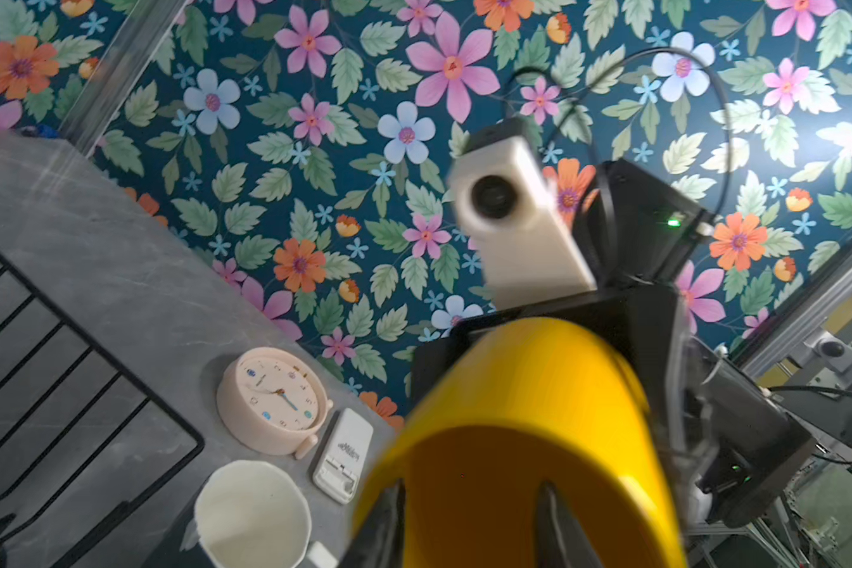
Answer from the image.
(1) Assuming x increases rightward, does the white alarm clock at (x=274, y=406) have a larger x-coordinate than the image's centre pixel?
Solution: no
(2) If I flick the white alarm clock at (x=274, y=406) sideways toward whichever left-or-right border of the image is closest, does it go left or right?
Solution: left
